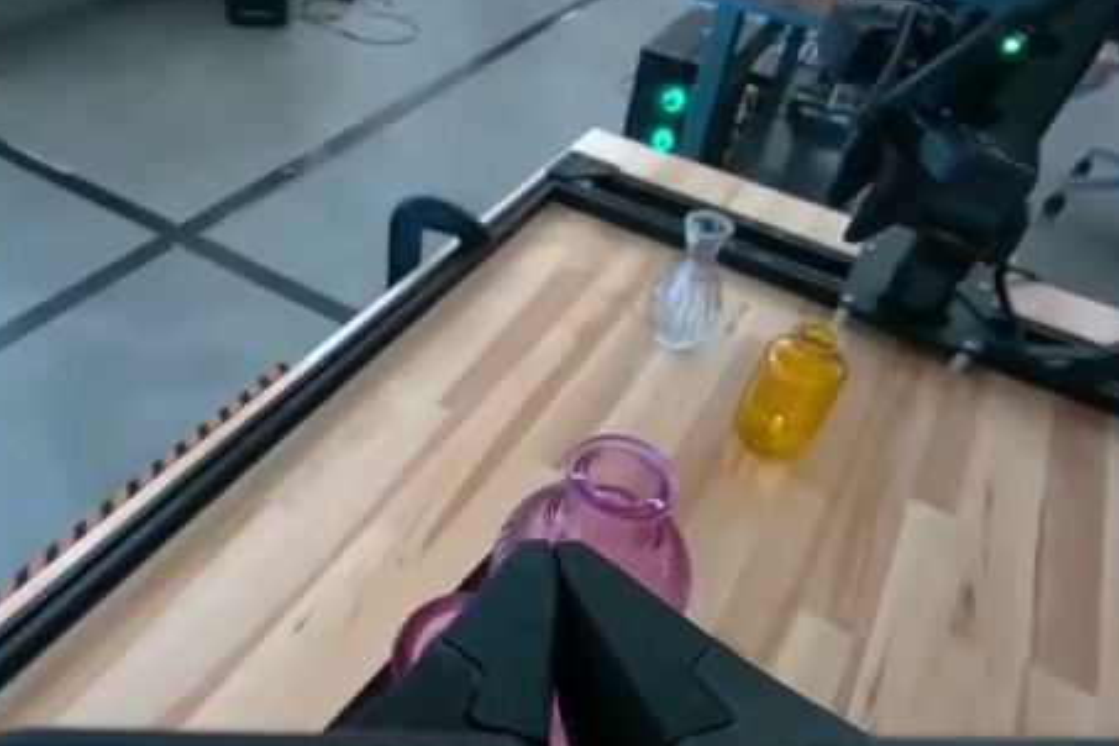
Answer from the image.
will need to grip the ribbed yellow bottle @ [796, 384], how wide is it The real-world width of the ribbed yellow bottle @ [796, 384] is close to 0.061 m.
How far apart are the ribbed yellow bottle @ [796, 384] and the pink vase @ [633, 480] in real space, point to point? Taking depth into account, the ribbed yellow bottle @ [796, 384] and the pink vase @ [633, 480] are 0.396 m apart.
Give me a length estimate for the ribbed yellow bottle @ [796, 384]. Taking its longest dimension, the ribbed yellow bottle @ [796, 384] measures about 0.104 m.
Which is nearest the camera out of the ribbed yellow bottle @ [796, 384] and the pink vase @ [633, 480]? Between the ribbed yellow bottle @ [796, 384] and the pink vase @ [633, 480], the one closer to the camera is the pink vase.
